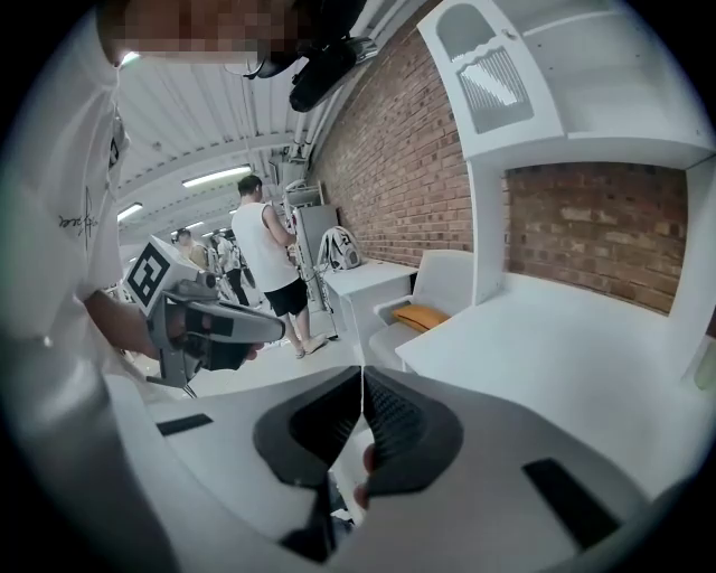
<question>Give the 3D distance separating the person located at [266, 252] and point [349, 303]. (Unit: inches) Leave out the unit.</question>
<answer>29.5</answer>
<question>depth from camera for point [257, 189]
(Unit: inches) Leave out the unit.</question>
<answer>44.9</answer>
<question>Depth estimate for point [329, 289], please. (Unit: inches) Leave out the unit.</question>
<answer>64.7</answer>
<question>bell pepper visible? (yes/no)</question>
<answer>No.</answer>
